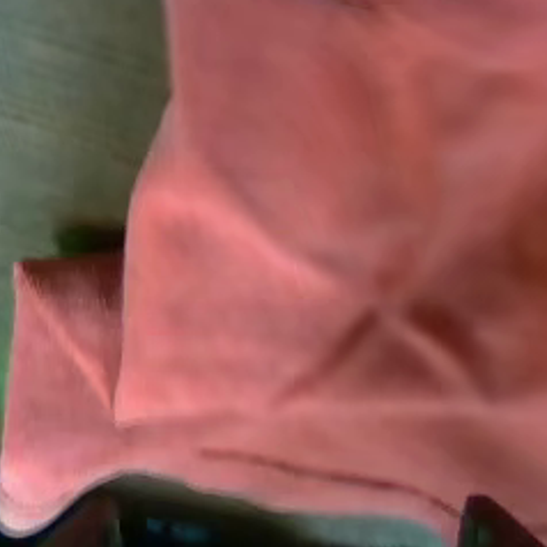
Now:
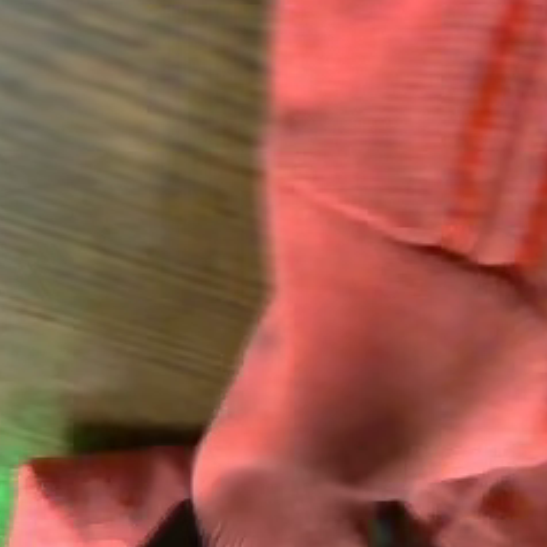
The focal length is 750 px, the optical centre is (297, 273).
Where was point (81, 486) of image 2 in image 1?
[63, 276]
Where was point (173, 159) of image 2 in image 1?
out of view
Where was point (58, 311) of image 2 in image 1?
[31, 111]
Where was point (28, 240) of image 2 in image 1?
out of view
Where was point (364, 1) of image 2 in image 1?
out of view
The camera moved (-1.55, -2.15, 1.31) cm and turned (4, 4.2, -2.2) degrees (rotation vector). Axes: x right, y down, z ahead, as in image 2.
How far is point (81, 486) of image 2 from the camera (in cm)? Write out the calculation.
In image 1: (63, 276)
Lens distortion: small
Without the rotation = (63, 276) rotated by (-4, -4.2, 2.2) degrees = (0, 319)
Shift in y = 319 − 486 = -167 px
Pixels from centre = 319 − 273 = 46 px
Depth = (focal length × move down − pixels from centre × move ahead) / shift = (750 × (-2.15) − 46 × 1.31) / (-167) = (-1612.5 − 60.26) / (-167) = -1672.76 / (-167) = 10.0 cm
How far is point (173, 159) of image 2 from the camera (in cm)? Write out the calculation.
In image 1: out of view, so can't triangulate
Depth ≈ 7.5 cm
